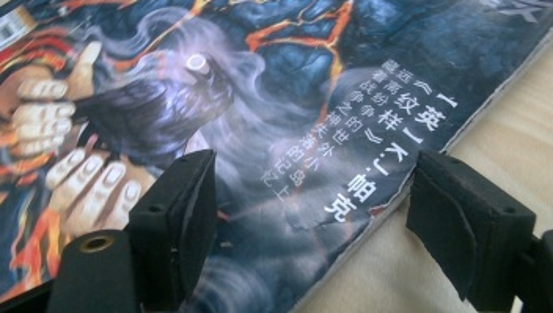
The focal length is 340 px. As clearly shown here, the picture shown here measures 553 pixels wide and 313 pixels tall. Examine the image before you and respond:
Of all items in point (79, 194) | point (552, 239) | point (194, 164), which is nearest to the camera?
point (552, 239)

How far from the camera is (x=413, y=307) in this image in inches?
3.85

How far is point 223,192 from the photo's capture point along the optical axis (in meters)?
0.093

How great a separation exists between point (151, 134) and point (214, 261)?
0.045 metres

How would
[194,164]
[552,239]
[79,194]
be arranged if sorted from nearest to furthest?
[552,239]
[194,164]
[79,194]

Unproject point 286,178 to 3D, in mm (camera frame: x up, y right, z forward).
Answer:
(-6, 3, 92)

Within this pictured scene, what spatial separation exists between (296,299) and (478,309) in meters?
0.045

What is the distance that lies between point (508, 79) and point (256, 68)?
0.075m

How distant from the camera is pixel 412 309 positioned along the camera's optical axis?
9.8 centimetres

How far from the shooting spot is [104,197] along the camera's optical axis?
0.109m

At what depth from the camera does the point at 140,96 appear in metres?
0.127

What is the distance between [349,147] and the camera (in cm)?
9.3

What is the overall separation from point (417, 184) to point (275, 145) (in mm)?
39

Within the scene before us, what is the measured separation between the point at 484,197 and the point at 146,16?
137 mm

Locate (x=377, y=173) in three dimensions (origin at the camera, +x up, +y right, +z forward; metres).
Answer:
(-0.005, 0.027, 0.090)

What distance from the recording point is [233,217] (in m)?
0.090

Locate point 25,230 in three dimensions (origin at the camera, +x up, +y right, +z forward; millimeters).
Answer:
(-24, -81, 112)

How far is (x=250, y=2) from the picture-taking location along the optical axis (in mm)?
130

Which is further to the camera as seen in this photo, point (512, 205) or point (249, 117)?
point (249, 117)

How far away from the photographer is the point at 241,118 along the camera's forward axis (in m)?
0.101

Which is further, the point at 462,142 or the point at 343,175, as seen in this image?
the point at 462,142

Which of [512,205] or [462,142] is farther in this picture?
[462,142]

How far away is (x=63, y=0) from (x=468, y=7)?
16.8 centimetres
